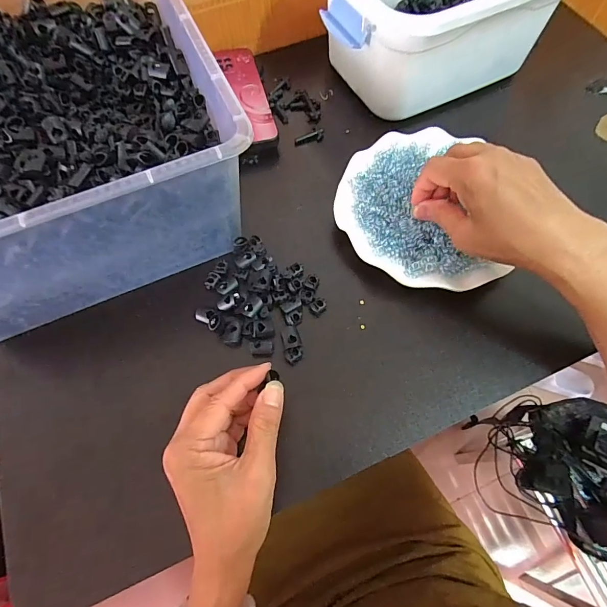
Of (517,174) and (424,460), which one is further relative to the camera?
(424,460)

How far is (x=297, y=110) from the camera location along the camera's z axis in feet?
1.477

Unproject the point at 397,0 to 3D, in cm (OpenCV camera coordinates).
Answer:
(11.6, -37.4, 47.0)

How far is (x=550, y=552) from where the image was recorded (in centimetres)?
85.8

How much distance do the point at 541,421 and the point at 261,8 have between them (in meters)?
0.783

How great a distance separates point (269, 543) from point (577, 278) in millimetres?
404

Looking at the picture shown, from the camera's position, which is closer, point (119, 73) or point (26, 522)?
point (26, 522)

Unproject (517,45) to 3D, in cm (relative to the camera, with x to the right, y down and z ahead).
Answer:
(23.2, -28.0, 41.3)

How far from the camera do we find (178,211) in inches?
11.34

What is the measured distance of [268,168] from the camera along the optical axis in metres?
0.423

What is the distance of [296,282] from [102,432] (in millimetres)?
213

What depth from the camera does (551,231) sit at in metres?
0.256

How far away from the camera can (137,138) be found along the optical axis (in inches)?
11.81

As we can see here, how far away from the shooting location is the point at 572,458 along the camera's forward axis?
0.670 m

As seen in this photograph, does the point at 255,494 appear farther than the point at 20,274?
No

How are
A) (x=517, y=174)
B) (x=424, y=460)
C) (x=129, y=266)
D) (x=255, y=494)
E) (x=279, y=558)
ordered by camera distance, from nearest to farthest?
1. (x=255, y=494)
2. (x=517, y=174)
3. (x=129, y=266)
4. (x=279, y=558)
5. (x=424, y=460)

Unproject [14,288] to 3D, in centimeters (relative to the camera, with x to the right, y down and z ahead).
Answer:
(-21.5, -1.1, 28.4)

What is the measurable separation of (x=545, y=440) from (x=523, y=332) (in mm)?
451

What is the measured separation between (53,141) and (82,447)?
25.2 cm

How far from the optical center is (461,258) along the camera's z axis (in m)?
0.338

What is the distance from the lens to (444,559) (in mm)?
437

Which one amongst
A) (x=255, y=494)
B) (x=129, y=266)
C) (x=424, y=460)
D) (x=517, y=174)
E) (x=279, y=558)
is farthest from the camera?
(x=424, y=460)

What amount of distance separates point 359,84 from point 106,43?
0.852 ft
